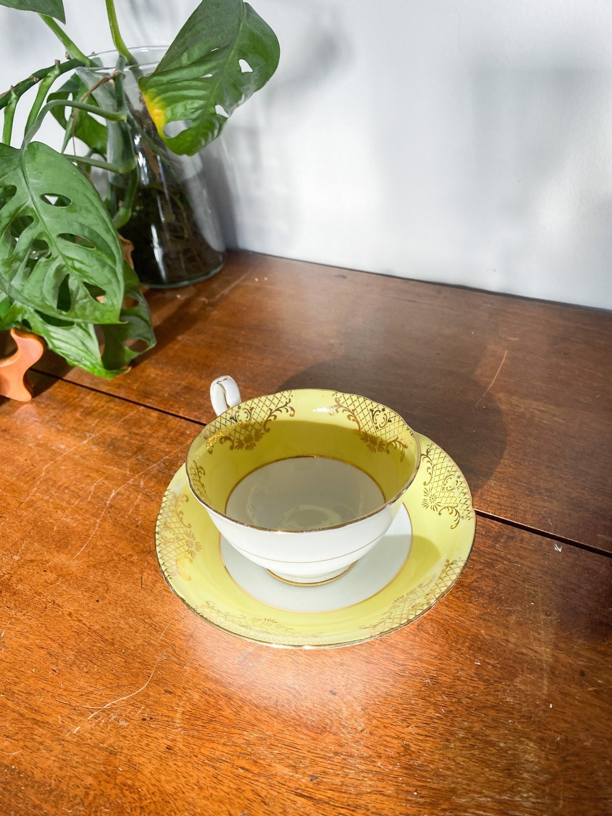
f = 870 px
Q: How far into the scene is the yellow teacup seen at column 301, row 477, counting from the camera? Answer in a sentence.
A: Measured from the camera, the yellow teacup seen at column 301, row 477 is 40 cm away.
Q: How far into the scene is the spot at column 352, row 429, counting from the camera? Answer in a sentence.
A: Measured from the camera, the spot at column 352, row 429 is 39 cm away.
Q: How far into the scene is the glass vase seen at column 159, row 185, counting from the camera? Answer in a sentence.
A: Measured from the camera, the glass vase seen at column 159, row 185 is 56 cm away.
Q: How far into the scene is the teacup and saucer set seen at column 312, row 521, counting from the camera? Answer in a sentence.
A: Measured from the camera, the teacup and saucer set seen at column 312, row 521 is 39 cm away.
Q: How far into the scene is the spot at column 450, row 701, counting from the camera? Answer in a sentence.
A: Measured from the camera, the spot at column 450, row 701 is 33 cm away.
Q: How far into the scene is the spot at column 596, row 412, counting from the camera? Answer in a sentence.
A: Measured from the camera, the spot at column 596, row 412 is 45 cm away.
